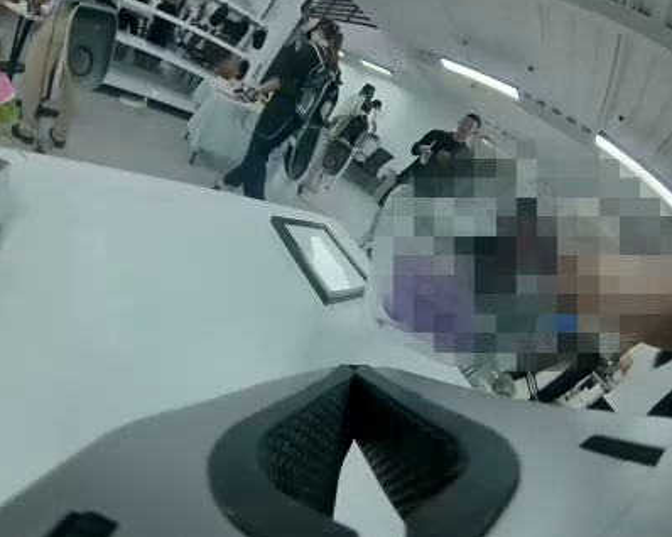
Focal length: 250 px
| pixel x=193, y=80/pixel x=130, y=333 farther from lens | Pixel x=193, y=80 |
| viewer distance to pixel x=179, y=222 | 0.3 meters |
| deeper of pixel x=242, y=59 and pixel x=250, y=117 | Pixel x=242, y=59 |
